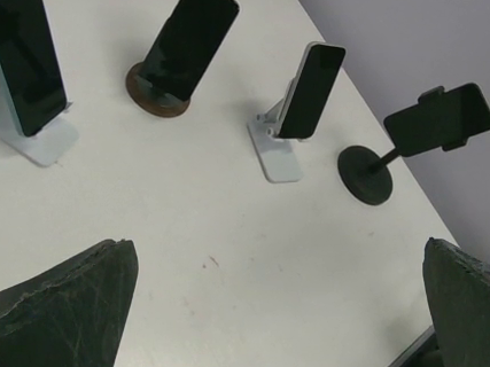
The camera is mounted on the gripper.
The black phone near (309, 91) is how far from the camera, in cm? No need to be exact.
Its depth is about 69 cm.
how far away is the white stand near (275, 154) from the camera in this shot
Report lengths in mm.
That's 753 mm.
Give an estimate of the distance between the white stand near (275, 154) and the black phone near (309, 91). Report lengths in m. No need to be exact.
Somewhere around 0.11 m.
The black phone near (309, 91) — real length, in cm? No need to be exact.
Best guess, 14 cm.
